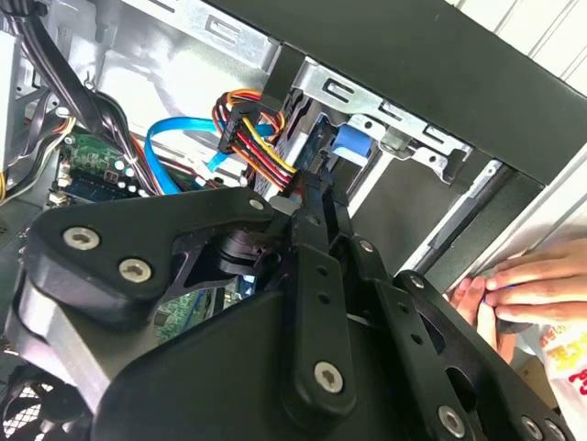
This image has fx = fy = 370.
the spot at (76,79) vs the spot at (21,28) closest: the spot at (21,28)
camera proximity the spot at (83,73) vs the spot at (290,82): the spot at (290,82)
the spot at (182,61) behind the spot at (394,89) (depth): 5.9 inches
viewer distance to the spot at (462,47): 5.1 inches
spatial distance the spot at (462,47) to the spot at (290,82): 2.5 inches
